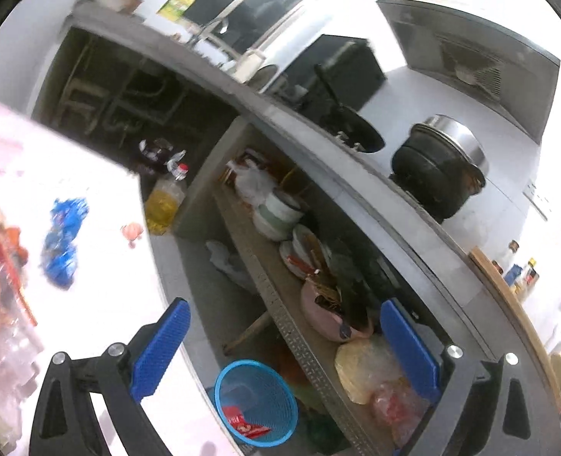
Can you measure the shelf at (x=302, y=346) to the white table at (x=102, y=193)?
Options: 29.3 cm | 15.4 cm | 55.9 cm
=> 55.9 cm
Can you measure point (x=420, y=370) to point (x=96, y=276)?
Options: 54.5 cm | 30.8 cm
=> 30.8 cm
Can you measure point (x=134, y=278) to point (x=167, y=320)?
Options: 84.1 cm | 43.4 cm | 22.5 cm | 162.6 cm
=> 22.5 cm
